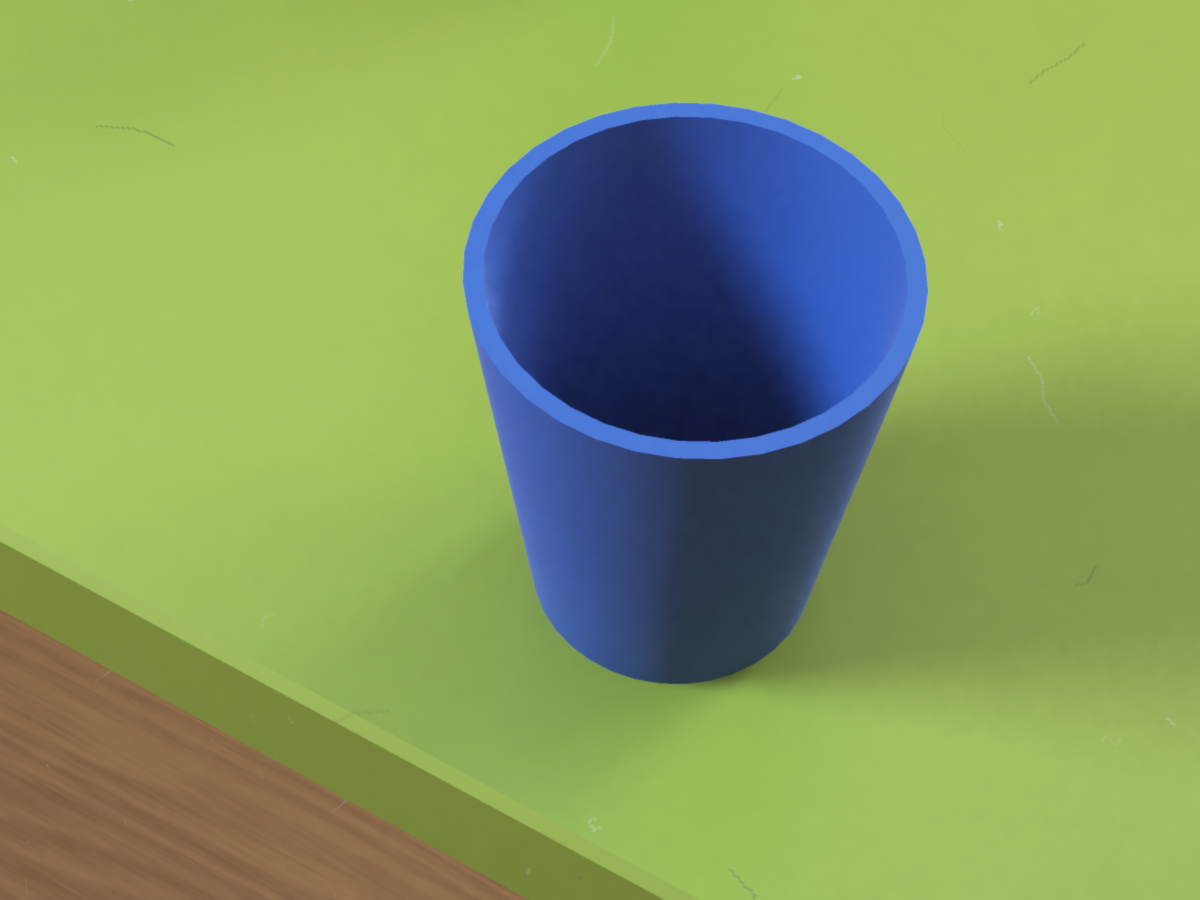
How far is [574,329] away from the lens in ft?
1.393

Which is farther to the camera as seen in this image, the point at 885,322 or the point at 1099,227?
the point at 1099,227

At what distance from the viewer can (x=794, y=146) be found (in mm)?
400

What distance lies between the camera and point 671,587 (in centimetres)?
39.9

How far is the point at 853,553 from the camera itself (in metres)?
0.448

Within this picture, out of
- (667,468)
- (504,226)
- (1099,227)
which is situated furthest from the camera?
(1099,227)

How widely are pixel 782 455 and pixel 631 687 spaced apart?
0.257ft

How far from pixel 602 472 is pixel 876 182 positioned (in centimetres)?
6.5

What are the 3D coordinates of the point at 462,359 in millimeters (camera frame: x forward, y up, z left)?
(471, 16, 25)

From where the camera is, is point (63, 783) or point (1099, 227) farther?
point (63, 783)

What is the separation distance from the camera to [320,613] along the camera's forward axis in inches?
17.24

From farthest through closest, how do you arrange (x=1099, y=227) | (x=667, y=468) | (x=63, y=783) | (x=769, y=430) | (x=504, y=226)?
(x=63, y=783) → (x=1099, y=227) → (x=769, y=430) → (x=504, y=226) → (x=667, y=468)

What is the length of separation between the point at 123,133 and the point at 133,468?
81 mm

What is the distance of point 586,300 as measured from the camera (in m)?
0.422

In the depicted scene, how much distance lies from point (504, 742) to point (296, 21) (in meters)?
0.172

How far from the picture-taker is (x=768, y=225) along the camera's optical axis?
413 millimetres

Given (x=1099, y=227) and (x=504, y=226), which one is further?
(x=1099, y=227)

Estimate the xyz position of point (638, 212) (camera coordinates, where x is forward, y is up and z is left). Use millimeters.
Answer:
(414, 38, -6)

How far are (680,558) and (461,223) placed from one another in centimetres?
12.3

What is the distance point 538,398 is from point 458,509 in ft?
0.284

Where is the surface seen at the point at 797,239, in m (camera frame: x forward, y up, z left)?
(0.412, 0.034, -0.031)

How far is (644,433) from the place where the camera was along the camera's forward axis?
1.479ft

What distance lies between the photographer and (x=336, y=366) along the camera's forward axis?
470 millimetres
